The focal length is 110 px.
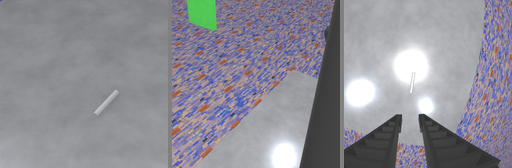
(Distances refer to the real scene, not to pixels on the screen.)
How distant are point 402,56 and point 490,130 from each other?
162.7 cm

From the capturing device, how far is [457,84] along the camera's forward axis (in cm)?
37.6

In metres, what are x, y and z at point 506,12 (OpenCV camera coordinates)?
(1.110, -0.938, 1.043)

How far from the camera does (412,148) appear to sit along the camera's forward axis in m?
1.226

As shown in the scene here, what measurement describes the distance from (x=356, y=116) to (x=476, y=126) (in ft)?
4.534

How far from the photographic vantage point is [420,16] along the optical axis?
0.311 metres

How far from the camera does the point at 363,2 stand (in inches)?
10.44

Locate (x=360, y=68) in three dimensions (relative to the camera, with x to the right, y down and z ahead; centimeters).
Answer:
(-21.7, -5.2, 31.5)

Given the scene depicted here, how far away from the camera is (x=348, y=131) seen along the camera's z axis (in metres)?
1.063

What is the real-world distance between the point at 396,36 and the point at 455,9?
22.4cm

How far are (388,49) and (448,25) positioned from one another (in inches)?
8.25

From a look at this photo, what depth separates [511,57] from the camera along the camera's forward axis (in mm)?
1175

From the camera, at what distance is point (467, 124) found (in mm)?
1259

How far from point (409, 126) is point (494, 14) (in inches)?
58.79

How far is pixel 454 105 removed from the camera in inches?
15.40

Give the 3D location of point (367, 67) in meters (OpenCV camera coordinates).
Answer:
(-0.193, -0.054, 0.319)

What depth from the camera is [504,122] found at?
138.7cm

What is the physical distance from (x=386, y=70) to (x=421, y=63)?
113 mm
